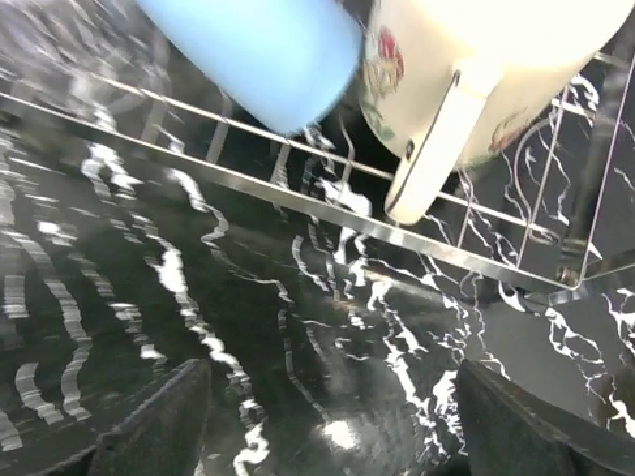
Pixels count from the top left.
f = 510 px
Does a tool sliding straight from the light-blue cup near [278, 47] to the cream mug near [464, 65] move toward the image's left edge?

no

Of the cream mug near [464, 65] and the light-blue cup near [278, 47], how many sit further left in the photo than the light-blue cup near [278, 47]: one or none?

none

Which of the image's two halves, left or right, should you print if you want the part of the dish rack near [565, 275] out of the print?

left

